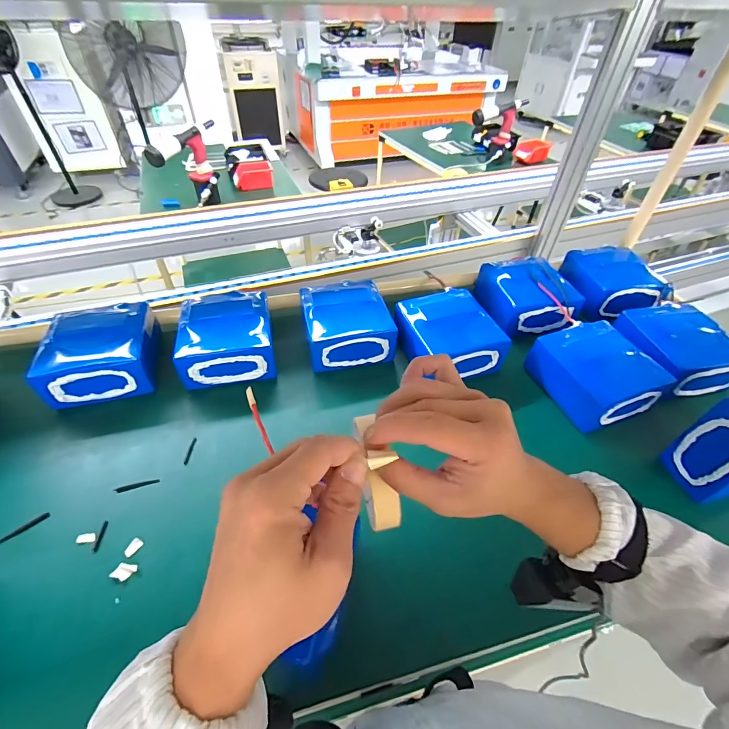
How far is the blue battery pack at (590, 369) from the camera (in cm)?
60.8
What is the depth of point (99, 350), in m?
0.562
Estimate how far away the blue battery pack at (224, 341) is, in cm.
64.0
